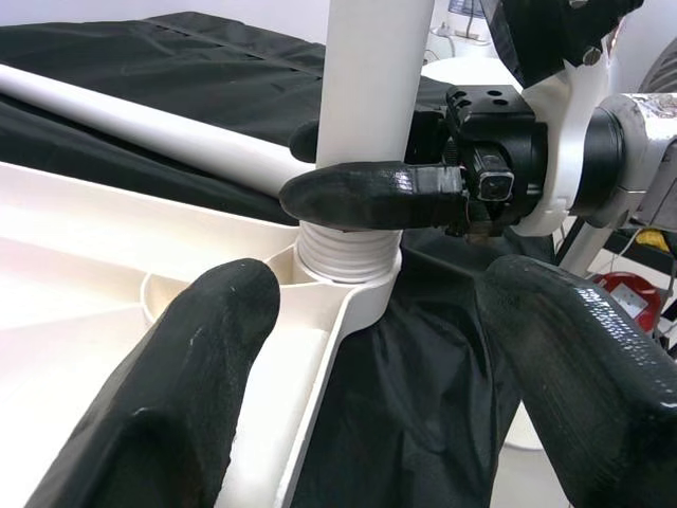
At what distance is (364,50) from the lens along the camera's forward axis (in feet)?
0.484

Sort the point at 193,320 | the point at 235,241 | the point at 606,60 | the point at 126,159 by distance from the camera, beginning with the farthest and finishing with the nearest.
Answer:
the point at 126,159
the point at 235,241
the point at 606,60
the point at 193,320

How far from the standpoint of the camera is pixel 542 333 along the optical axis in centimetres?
7.6

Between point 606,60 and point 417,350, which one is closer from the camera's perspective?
point 606,60

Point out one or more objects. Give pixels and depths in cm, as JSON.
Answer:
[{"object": "leg", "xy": [370, 95], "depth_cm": 15.6}]

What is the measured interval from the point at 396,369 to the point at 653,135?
14.1 cm

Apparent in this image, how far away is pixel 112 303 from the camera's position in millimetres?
191

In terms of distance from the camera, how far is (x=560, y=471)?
6.9cm

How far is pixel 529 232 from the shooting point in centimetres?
18.8

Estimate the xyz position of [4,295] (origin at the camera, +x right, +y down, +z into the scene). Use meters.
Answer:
(-0.162, 0.021, 0.206)

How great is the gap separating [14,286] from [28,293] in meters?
0.011

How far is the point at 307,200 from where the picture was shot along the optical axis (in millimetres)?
173

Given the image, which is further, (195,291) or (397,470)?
(397,470)

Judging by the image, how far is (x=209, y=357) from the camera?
0.212 feet

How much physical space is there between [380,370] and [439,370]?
28 millimetres

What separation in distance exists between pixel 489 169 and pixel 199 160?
19.5 centimetres

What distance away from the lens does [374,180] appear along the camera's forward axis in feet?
0.519

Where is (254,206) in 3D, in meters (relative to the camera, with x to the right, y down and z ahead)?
(-0.055, -0.028, 0.270)
